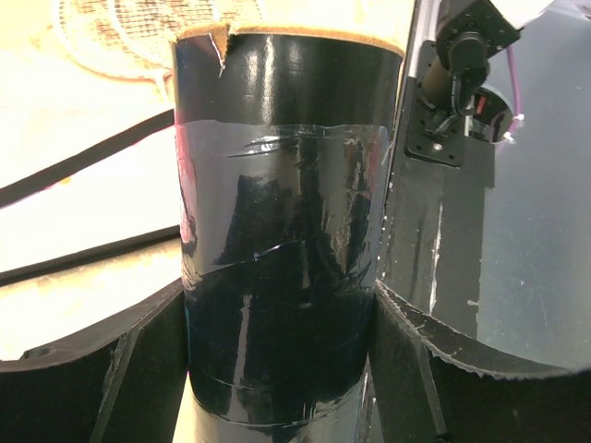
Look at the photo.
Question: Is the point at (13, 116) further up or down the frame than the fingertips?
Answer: Up.

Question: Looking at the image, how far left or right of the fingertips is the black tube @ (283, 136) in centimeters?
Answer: Right by 0.4 centimeters.

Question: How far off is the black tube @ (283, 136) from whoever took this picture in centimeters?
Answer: Approximately 8.1 centimeters.

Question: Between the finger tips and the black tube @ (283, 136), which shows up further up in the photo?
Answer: The black tube @ (283, 136).

